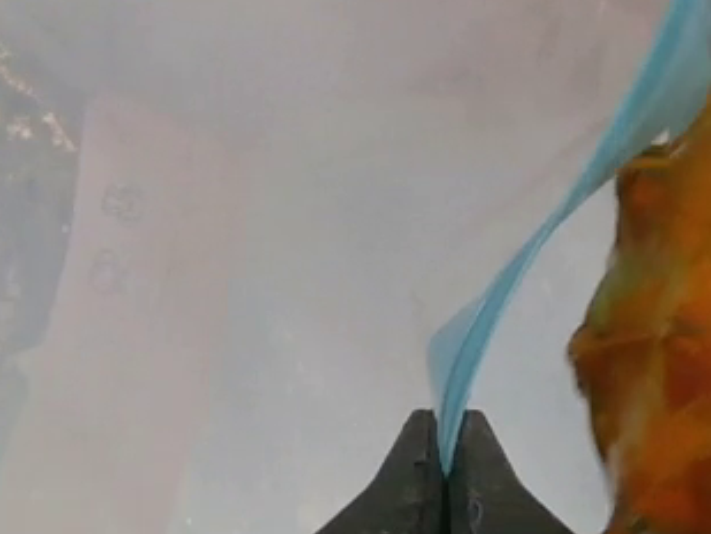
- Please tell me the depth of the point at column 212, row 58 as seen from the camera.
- ~306 millimetres
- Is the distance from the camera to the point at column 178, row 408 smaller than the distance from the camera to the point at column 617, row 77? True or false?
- true
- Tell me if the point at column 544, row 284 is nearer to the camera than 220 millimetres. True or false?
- false
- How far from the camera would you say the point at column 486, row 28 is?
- ~335 millimetres
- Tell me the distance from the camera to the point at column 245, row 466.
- ~302 millimetres
